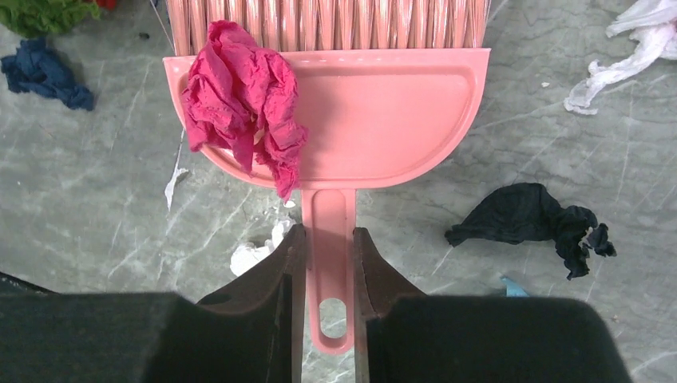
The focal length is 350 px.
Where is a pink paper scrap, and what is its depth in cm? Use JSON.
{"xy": [243, 104], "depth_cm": 11.1}
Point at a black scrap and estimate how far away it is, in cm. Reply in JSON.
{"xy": [527, 219], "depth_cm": 20.0}
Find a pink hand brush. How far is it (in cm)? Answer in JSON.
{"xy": [359, 120], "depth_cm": 13.2}
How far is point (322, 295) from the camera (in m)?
0.156
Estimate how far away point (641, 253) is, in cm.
20.7
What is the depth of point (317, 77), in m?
0.128
